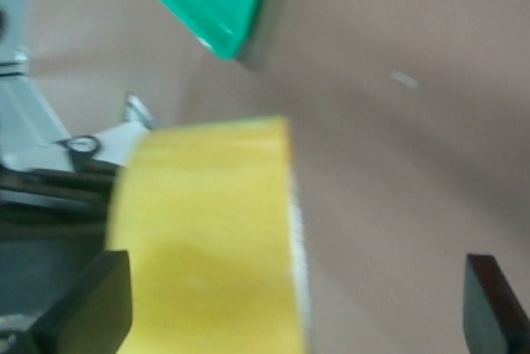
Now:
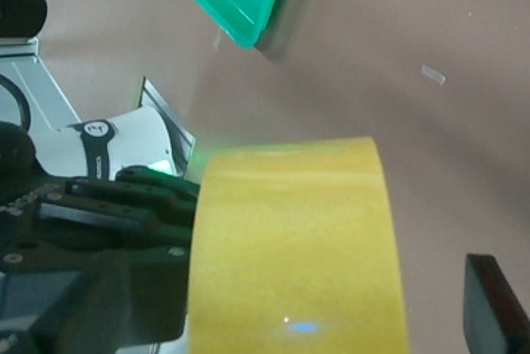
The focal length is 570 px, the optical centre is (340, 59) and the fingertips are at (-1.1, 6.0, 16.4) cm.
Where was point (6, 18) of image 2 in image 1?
out of view
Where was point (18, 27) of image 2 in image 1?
out of view
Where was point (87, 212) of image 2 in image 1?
[38, 195]
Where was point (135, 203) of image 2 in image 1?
[85, 188]
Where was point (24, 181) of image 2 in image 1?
out of view
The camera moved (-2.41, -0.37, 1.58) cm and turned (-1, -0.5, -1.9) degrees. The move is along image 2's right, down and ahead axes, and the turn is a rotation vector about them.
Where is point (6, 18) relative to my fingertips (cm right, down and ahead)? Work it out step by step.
In image 1: out of view, so can't triangulate
Depth ~ 21.1 cm
Right of the camera = (x - centre x) * depth / focal length = (6 - 340) * 21.1 / 570 = -12.4 cm
Down from the camera = (y - centre y) * depth / focal length = (18 - 59) * 21.1 / 570 = -1.5 cm
From the fingertips = (right, down, depth) - fingertips = (-12.4, -1.5, 21.1) - (-1.1, 6.0, 16.4) = (-11.3, -7.5, 4.7) cm
Between the fingers? no
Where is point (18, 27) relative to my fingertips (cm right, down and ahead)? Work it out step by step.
In image 1: out of view, so can't triangulate
Depth ~ 21.7 cm
Right of the camera = (x - centre x) * depth / focal length = (18 - 340) * 21.7 / 570 = -12.3 cm
Down from the camera = (y - centre y) * depth / focal length = (27 - 59) * 21.7 / 570 = -1.2 cm
From the fingertips = (right, down, depth) - fingertips = (-12.3, -1.2, 21.7) - (-1.1, 6.0, 16.4) = (-11.2, -7.2, 5.3) cm
Between the fingers? no
